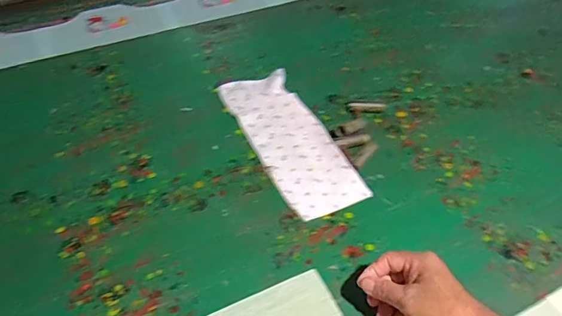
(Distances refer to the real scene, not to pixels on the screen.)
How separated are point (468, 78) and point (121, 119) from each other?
2.103ft

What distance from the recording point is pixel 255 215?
2.058 feet

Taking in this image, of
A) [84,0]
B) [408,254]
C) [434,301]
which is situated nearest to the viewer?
[434,301]

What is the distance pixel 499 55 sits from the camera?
33.91 inches

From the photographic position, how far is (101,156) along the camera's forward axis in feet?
2.267

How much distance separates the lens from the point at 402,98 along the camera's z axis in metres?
0.792

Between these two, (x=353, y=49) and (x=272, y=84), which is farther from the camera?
(x=353, y=49)

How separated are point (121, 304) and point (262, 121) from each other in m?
0.355

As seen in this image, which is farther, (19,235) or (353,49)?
(353,49)

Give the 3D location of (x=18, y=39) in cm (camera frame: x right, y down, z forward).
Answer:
(-51.5, -23.2, 85.7)

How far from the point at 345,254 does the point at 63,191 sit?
0.420m

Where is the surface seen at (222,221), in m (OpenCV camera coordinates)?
(-0.083, 0.091, 0.622)

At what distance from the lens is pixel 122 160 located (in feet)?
2.253

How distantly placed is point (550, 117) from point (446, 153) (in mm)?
212

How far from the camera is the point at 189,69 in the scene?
0.820 m

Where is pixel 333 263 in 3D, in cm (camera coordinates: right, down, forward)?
(7.1, 14.1, 58.5)

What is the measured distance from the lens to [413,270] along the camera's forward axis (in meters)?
0.490

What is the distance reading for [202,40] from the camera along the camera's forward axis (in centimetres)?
87.0

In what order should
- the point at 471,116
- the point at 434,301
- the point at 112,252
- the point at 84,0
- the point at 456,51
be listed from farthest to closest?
1. the point at 84,0
2. the point at 456,51
3. the point at 471,116
4. the point at 112,252
5. the point at 434,301

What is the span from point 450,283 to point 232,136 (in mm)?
401

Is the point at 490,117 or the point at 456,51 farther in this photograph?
the point at 456,51

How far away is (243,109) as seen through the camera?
0.756 meters

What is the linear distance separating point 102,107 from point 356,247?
487 mm
